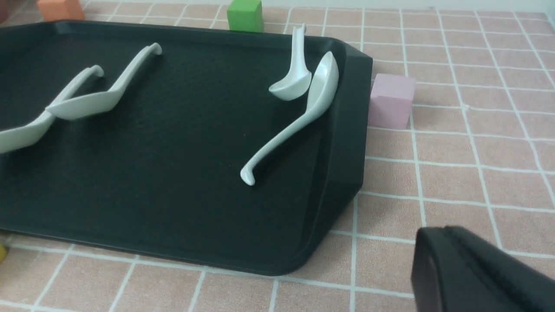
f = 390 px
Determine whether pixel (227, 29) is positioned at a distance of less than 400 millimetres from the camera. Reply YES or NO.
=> NO
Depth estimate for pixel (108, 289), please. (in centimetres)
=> Around 26.5 centimetres
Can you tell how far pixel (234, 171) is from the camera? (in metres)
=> Around 0.339 metres
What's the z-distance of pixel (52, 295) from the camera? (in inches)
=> Around 10.3 inches
